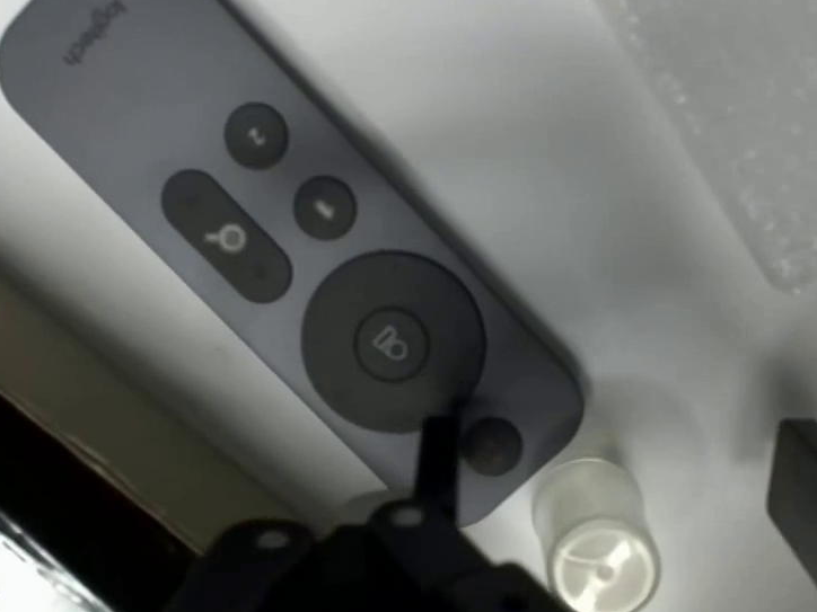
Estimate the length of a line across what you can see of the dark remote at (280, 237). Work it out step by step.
True size ≈ 4.5 cm
Edge pixels: (210, 307), (364, 155)
Size in the image = sqrt((364 - 210)^2 + (307 - 155)^2) = 216 px
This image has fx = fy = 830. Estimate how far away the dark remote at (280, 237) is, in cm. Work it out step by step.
Distance from the camera = focal length * true size / size in the image = 830 * 4.5 / 216 = 17.3 cm
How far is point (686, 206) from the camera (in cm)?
17.1
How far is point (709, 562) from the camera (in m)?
0.188
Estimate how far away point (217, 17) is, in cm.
16.3
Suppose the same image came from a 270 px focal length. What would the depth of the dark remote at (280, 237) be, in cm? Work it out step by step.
Distance from the camera = focal length * true size / size in the image = 270 * 4.5 / 216 = 5.6 cm
